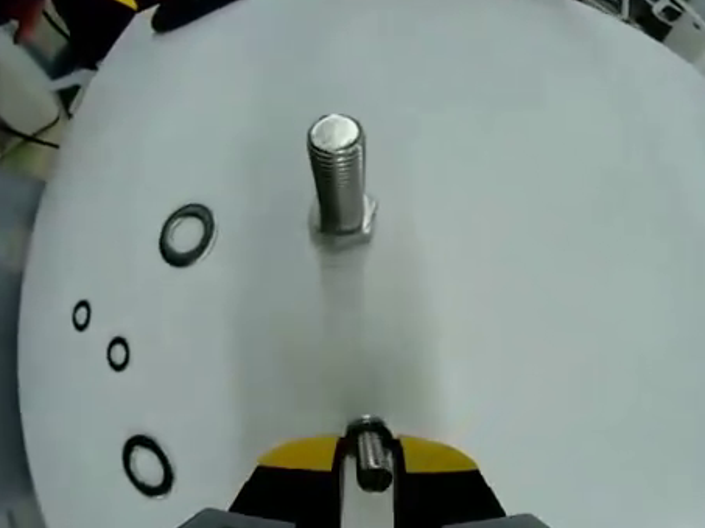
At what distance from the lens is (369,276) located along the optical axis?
15.0 cm

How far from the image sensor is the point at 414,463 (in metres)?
0.08

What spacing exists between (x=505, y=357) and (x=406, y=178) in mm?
101

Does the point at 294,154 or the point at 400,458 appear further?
the point at 294,154

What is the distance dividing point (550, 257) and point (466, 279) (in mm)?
52

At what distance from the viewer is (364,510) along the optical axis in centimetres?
11.6

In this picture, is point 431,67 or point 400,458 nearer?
point 400,458

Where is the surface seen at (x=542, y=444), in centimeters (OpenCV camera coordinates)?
(9.2, 8.4, 12.2)

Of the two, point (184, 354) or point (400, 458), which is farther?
point (184, 354)

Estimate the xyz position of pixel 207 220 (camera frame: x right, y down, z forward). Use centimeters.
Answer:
(-7.6, -2.4, 16.1)

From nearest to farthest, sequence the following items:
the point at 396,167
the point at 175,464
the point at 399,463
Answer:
1. the point at 399,463
2. the point at 175,464
3. the point at 396,167

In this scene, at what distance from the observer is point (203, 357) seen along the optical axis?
0.456ft

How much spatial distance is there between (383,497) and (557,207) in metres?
0.18

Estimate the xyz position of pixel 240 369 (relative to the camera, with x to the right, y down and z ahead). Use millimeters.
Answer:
(-51, 47, 137)

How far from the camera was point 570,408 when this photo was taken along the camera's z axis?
12.7cm

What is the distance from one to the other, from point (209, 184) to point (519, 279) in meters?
0.17

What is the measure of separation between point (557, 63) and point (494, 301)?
0.24 m

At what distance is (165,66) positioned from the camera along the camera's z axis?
0.696ft

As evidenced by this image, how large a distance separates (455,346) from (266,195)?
0.387 feet

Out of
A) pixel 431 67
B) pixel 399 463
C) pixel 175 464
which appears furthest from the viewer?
pixel 431 67

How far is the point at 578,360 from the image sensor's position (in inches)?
5.29

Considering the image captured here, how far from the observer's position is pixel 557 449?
4.74 inches

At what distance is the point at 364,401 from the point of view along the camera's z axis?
5.21 inches
